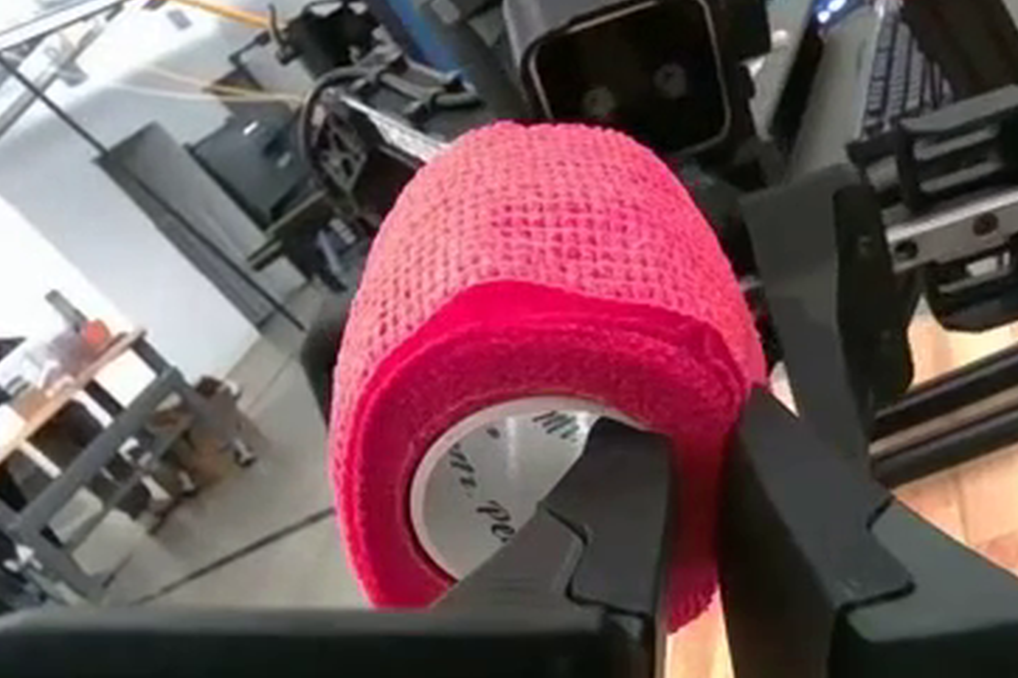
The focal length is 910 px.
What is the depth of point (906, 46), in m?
1.059
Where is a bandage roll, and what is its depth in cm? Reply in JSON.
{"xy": [541, 361], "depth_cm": 9.7}
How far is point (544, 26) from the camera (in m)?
0.215
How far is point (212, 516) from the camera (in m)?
4.718
